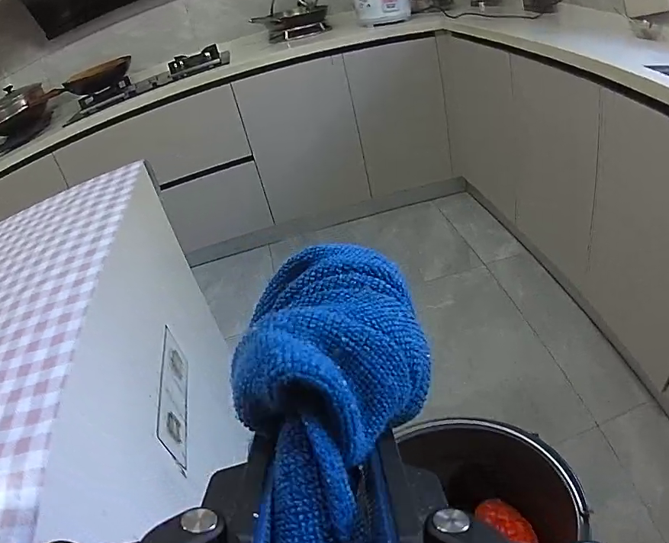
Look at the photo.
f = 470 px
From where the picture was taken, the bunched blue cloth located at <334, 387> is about 10 centimetres away.
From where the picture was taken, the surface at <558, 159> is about 120 centimetres away.
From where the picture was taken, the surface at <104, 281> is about 44 centimetres away.
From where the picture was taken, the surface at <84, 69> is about 188 centimetres away.
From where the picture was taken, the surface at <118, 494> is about 33 centimetres away.
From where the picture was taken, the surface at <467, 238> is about 181 centimetres away.
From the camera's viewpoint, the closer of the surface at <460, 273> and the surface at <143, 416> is the surface at <143, 416>.
